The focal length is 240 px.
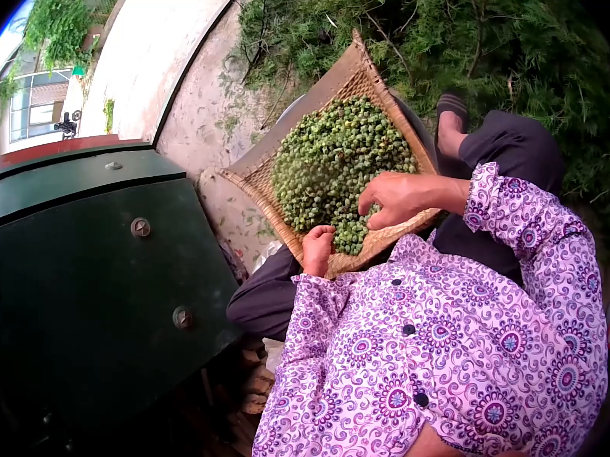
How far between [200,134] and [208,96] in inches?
7.37

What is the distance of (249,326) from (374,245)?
1.131 feet

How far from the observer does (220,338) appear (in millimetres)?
821

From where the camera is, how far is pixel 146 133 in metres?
1.145

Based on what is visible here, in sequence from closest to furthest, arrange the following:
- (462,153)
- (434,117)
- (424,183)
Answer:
(424,183) < (462,153) < (434,117)

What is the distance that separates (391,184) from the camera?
277 mm

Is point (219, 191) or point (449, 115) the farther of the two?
point (219, 191)

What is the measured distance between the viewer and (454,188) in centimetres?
22.3

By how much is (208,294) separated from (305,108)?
792mm

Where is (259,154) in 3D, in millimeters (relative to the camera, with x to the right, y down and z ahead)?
(-130, -211, 641)

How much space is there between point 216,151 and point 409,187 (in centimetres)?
89.4

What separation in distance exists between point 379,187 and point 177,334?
857mm

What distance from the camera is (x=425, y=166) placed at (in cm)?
40.5

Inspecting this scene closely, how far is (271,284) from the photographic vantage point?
0.561 metres

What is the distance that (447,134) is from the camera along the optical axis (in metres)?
0.456

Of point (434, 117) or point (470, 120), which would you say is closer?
point (470, 120)

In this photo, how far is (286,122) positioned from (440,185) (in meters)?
0.494

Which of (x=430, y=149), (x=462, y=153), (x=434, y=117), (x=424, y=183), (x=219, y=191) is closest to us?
(x=424, y=183)

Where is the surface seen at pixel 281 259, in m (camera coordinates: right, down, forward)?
(-0.063, 0.083, 0.629)

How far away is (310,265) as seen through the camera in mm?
466

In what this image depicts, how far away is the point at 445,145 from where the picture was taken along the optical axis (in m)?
0.473

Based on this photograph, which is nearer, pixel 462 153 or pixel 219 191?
pixel 462 153

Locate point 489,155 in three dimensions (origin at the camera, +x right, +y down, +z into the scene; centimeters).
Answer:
(27.2, -10.7, 25.2)
